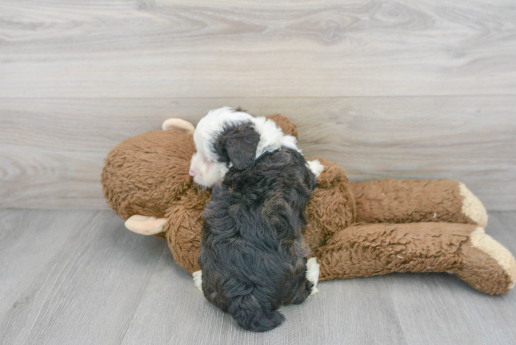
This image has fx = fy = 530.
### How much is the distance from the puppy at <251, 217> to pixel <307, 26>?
~0.273 m

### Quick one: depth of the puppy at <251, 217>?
~0.589 m

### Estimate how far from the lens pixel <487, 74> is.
~0.708 m

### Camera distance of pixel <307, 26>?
~0.691 m

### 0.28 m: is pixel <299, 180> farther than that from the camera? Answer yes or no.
Yes

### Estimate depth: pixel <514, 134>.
~0.745 m

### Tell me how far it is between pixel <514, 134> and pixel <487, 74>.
~0.102 m

